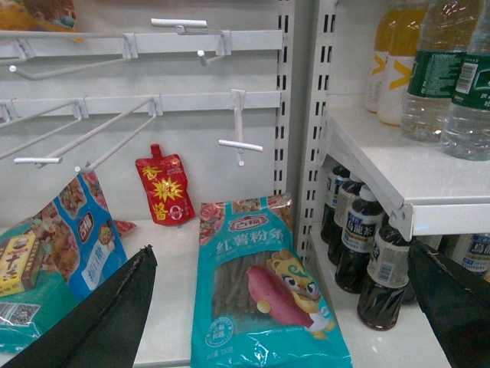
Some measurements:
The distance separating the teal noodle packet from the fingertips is 36.7 cm.
